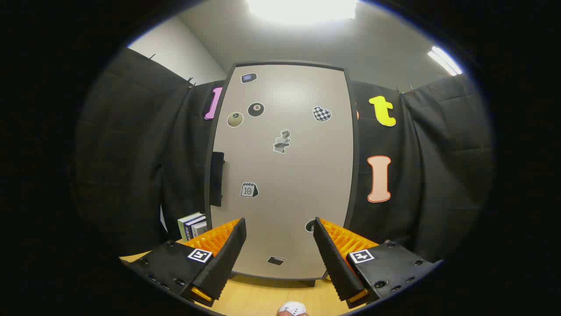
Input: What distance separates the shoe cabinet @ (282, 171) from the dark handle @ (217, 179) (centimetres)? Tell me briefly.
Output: approx 15.6 cm
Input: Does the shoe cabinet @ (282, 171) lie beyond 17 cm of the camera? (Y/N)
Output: Y
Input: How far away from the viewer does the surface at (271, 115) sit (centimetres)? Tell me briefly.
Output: Somewhere near 33.8 cm.
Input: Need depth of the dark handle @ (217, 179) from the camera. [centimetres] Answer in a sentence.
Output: It's roughly 30.7 cm from the lens.
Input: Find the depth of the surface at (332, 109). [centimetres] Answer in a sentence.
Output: It's about 33.0 cm away.
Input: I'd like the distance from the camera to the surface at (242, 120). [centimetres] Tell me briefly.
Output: 34.1 cm from the camera.
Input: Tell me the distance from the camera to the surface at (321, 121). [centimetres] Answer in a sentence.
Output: The surface at (321, 121) sits about 33.0 cm away.
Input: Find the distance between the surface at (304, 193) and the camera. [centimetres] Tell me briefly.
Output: Close to 32.8 cm.
